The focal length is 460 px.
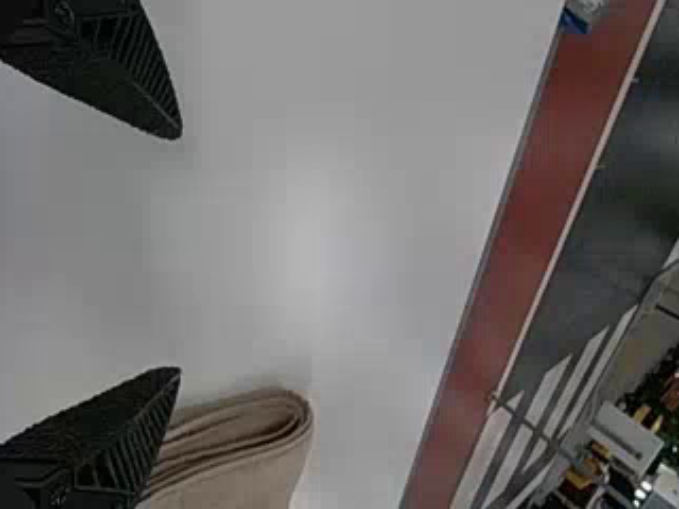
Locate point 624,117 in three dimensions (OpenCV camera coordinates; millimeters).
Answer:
(1719, -825, 2656)

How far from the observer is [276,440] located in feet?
1.251

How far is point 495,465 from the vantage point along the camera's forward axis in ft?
14.420

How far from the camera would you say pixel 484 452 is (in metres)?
3.934

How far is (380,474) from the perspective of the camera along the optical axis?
0.631m

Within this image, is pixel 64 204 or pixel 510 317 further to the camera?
pixel 510 317

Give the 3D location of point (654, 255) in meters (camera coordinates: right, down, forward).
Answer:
(3.482, 0.011, 4.865)

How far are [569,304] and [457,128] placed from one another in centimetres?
370.1

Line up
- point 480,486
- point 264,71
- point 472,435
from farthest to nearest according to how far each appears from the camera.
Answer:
point 480,486
point 472,435
point 264,71

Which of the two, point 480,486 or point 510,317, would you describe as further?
point 480,486

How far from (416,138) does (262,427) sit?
26.5cm

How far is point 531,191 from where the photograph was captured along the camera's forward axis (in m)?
2.328

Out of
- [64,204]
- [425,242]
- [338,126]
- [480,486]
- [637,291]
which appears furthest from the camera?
[637,291]

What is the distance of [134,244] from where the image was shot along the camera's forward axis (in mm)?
256

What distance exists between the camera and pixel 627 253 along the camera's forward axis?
407.1cm

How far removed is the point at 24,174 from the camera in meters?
0.208

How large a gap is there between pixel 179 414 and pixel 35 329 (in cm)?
12.2

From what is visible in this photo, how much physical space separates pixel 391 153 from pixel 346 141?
0.047m

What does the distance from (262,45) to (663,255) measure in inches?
244.90

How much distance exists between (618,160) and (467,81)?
10.132 feet

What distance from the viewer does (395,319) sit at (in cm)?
46.5

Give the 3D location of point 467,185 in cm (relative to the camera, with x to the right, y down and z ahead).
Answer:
(12.3, -6.6, 43.2)
